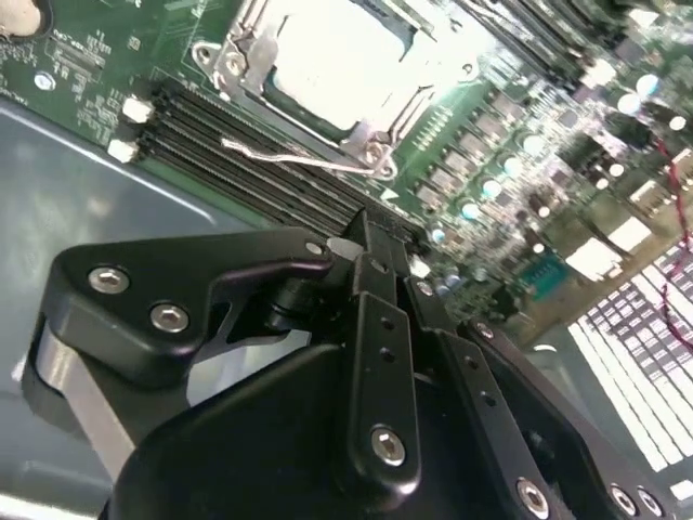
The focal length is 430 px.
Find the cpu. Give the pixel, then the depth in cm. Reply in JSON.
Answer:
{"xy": [336, 54], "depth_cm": 17.1}

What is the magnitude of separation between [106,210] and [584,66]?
0.217 metres

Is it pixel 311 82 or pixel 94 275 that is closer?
pixel 94 275

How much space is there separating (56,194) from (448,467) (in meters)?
0.206

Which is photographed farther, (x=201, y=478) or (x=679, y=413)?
(x=679, y=413)

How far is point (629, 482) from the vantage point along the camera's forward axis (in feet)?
0.277

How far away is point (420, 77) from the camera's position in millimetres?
180

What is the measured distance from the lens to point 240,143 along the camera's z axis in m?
0.198

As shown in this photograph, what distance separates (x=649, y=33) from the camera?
17.5cm

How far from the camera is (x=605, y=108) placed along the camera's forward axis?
0.632 ft

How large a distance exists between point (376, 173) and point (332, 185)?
0.072 feet

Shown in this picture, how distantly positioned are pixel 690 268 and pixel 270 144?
0.631ft

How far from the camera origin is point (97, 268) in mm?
74

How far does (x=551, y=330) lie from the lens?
0.228m

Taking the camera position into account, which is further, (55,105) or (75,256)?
(55,105)

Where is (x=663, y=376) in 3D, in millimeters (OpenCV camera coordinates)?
(129, 49, 172)

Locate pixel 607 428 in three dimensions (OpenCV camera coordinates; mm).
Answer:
(111, 73, 180)

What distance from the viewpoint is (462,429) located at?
79mm
